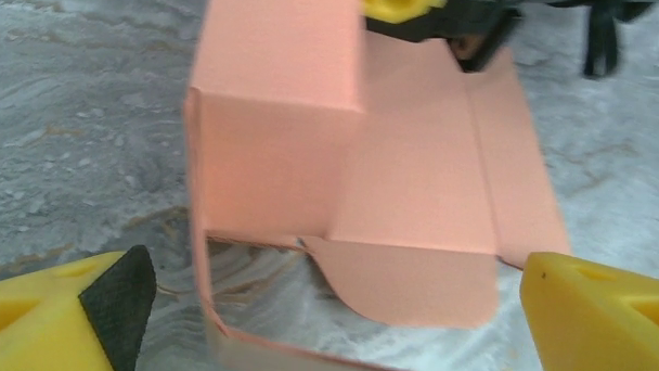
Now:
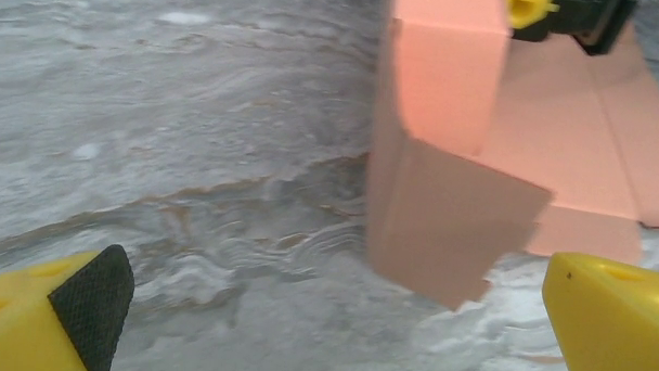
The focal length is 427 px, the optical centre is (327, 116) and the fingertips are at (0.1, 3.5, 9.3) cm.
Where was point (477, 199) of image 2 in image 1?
out of view
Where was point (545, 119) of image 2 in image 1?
[414, 136]
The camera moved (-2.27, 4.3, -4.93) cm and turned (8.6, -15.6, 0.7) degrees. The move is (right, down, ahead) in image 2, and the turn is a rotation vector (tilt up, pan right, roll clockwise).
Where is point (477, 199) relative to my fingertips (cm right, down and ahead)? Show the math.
Match in image 1: out of view, so can't triangulate
Estimated depth: about 12.1 cm
Right of the camera = (x - centre x) * depth / focal length = (477 - 327) * 12.1 / 427 = 4.3 cm
Down from the camera = (y - centre y) * depth / focal length = (199 - 116) * 12.1 / 427 = 2.4 cm
Offset = (right, down, depth) - fingertips = (4.3, 2.4, 12.1) - (0.1, 3.5, 9.3) = (4.2, -1.1, 2.8) cm
Between the fingers? no
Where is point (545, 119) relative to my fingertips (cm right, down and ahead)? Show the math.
Match in image 1: (414, 136)
Lens distortion: small
Without the rotation = (414, 136) rotated by (-8.6, 15.6, -0.7) degrees = (550, 205)
Shift in y = 205 - 119 = 86 px
Pixels from centre = 205 - 116 = 89 px
Depth = (focal length * move down - pixels from centre * move ahead) / shift = (427 * 4.3 - 89 * (-4.93)) / 86 = (1836.1 - (-438.77)) / 86 = 2274.87 / 86 = 26.5 cm
Right of the camera: about 13.7 cm
Down from the camera: about 0.2 cm
Offset = (right, down, depth) - fingertips = (13.7, 0.2, 26.5) - (0.1, 3.5, 9.3) = (13.6, -3.3, 17.2) cm
Between the fingers? no
